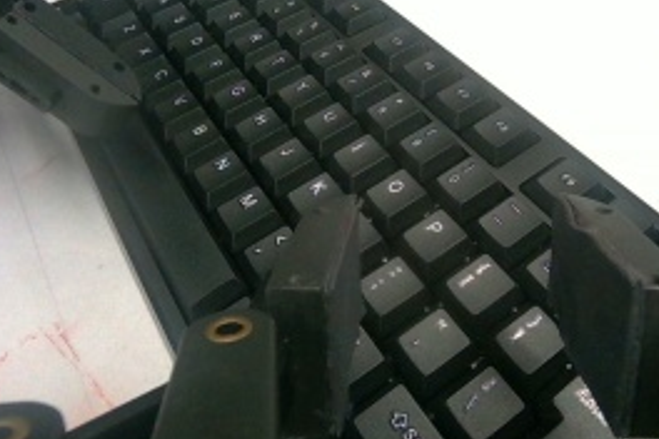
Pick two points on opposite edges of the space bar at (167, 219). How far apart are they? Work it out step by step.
True size ~ 1.6 cm
Edge pixels: (143, 232), (191, 207)
Size in the image = sqrt((191 - 143)**2 + (232 - 207)**2) = 54 px
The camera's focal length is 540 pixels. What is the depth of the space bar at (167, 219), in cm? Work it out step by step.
Distance from the camera = focal length * true size / size in the image = 540 * 1.6 / 54 = 16.0 cm
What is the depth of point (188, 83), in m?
0.205
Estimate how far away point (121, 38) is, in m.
0.217
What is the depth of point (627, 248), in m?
0.080
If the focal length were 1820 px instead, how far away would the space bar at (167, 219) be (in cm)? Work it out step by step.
Distance from the camera = focal length * true size / size in the image = 1820 * 1.6 / 54 = 53.9 cm
